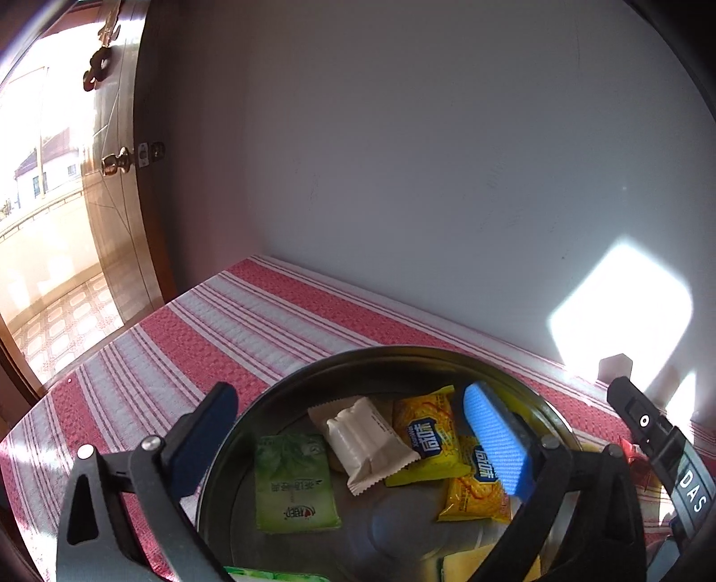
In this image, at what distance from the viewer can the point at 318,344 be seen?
309 millimetres

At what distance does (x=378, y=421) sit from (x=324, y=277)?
290mm

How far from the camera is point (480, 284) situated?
33.6 centimetres

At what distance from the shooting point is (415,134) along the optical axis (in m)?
0.280

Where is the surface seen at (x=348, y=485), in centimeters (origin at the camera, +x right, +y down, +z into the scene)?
(-0.1, 11.1, 14.5)

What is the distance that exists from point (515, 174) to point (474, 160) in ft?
0.170

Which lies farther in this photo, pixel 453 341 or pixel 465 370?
pixel 453 341

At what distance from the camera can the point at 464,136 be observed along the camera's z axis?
0.254 m

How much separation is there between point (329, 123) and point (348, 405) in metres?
0.354

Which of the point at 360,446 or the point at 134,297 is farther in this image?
the point at 134,297

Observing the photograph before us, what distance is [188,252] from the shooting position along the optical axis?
66.0 cm

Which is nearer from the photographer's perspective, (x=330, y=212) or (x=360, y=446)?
(x=360, y=446)

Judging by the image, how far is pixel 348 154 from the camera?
334 mm

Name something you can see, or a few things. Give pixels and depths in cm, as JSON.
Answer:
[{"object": "pale packet", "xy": [365, 440], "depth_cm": 16.4}, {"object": "round metal tray", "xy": [313, 371], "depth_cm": 20.0}, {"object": "green sachet", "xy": [293, 485], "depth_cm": 14.9}]

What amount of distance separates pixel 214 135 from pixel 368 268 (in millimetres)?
411

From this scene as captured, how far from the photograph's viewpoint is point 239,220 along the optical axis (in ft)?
1.640

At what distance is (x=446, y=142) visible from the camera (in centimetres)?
26.7

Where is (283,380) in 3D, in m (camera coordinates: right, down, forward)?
(-0.047, 0.052, 0.183)
